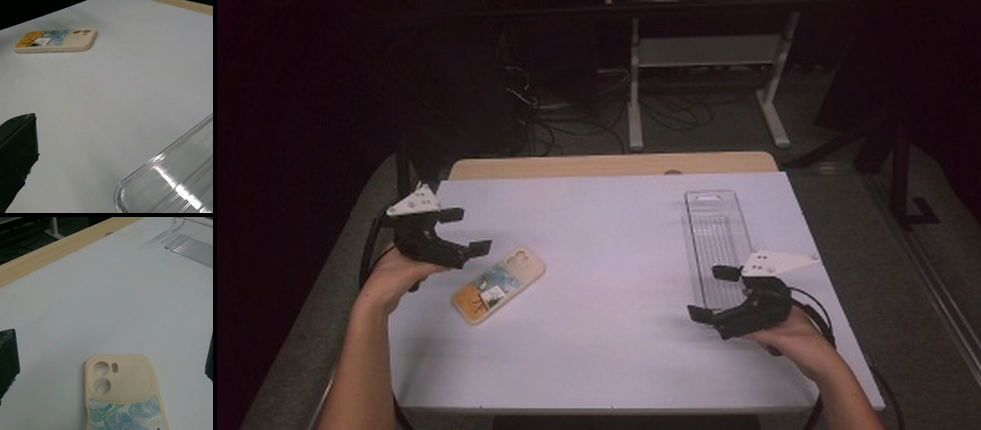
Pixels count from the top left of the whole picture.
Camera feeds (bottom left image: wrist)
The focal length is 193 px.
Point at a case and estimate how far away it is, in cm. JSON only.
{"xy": [122, 394], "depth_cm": 21.1}
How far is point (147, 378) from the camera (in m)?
0.23
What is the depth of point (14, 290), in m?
0.33
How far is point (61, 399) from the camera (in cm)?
21.5
